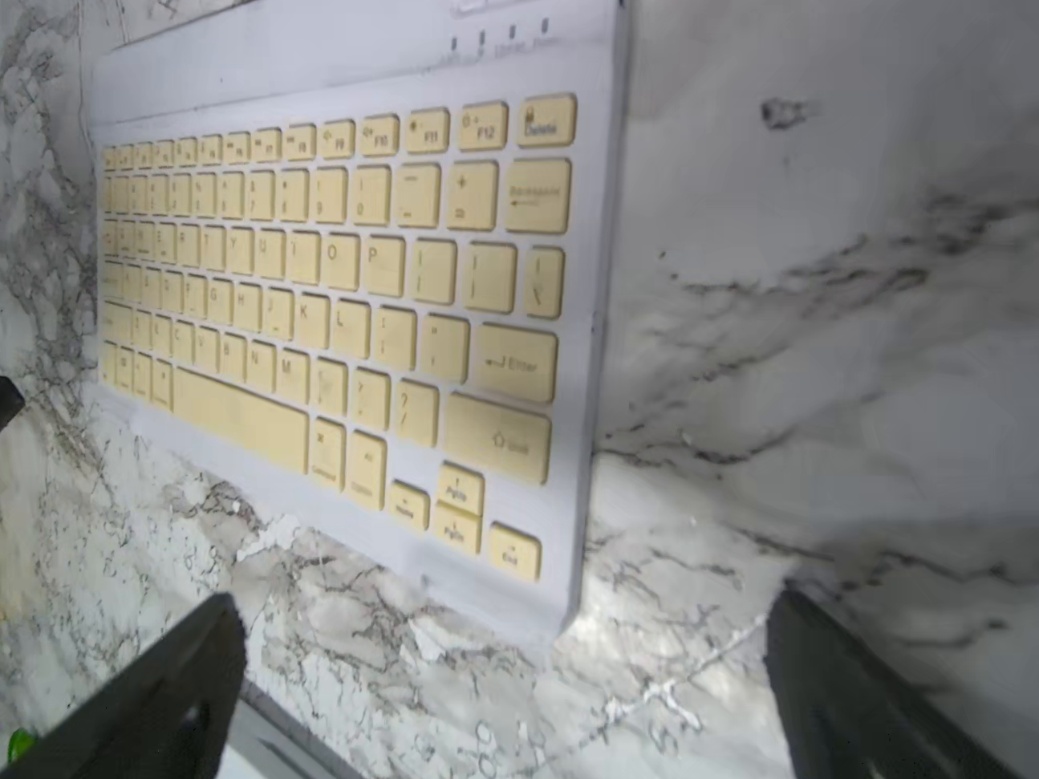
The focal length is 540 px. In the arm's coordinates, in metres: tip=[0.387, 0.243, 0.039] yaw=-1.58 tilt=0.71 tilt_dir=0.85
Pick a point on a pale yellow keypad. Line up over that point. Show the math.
Pale yellow keypad: at (379, 127)
Going straight down, the gripper lands at: (587, 567)
Error right in the picture ≈ -0.060 m
Error up in the picture ≈ 0.100 m
Picture right, in the arm's axes = (cos(yaw), sin(yaw)) = (cos(-1.58), sin(-1.58)) = (-0.009, -1.000)
Picture up, in the arm's axes = (-sin(yaw), cos(yaw)) = (1.000, -0.009)
Move = error right * picture right + error up * picture up = -0.060 * (-0.009, -1.000) + 0.100 * (1.000, -0.009) = (0.101, 0.059) m
Goal = tip + move = (0.387, 0.243) + (0.101, 0.059) = (0.488, 0.302) m
Distance to move = sqrt(0.101^2 + 0.059^2) = 0.117 m
Already lined up (within 0.02 m)? 0.117 >= 0.02, so no
